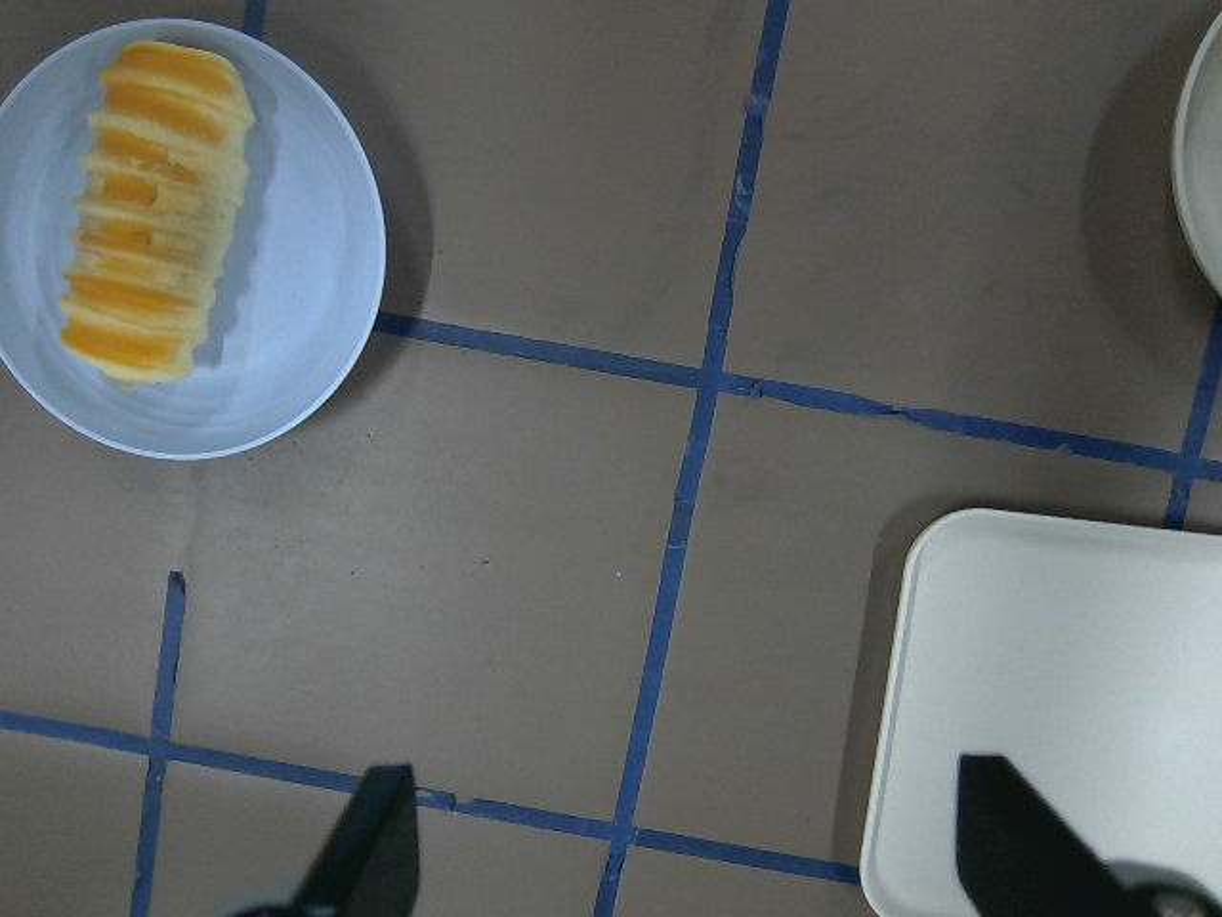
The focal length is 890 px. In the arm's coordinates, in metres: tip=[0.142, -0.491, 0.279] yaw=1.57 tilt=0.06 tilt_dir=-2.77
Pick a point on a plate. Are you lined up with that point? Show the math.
Plate: at (298, 287)
Where the gripper would land: (654, 545)
Offset right in the picture ≈ -0.170 m
Offset up in the picture ≈ 0.130 m
Picture right, in the arm's axes = (cos(yaw), sin(yaw)) = (cos(1.57), sin(1.57)) = (0.001, 1.000)
Picture up, in the arm's axes = (-sin(yaw), cos(yaw)) = (-1.000, 0.001)
Move = offset right × picture right + offset up × picture up = -0.170 × (0.001, 1.000) + 0.130 × (-1.000, 0.001) = (-0.130, -0.170) m
Goal = tip + move = (0.142, -0.491) + (-0.130, -0.170) = (0.012, -0.661) m
Length of the move = √((-0.130)² + (-0.170)²) = 0.214 m
Lined up (within 0.02 m)? 0.214 ≥ 0.02, so no
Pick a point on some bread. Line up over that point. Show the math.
Bread: at (167, 170)
Where the gripper would land: (654, 545)
Offset right in the picture ≈ -0.209 m
Offset up in the picture ≈ 0.175 m
Picture right, in the arm's axes = (cos(yaw), sin(yaw)) = (cos(1.57), sin(1.57)) = (0.001, 1.000)
Picture up, in the arm's axes = (-sin(yaw), cos(yaw)) = (-1.000, 0.001)
Move = offset right × picture right + offset up × picture up = -0.209 × (0.001, 1.000) + 0.175 × (-1.000, 0.001) = (-0.175, -0.209) m
Goal = tip + move = (0.142, -0.491) + (-0.175, -0.209) = (-0.033, -0.700) m
Length of the move = √((-0.175)² + (-0.209)²) = 0.273 m
Lined up already (within 0.02 m)? 0.273 ≥ 0.02, so no
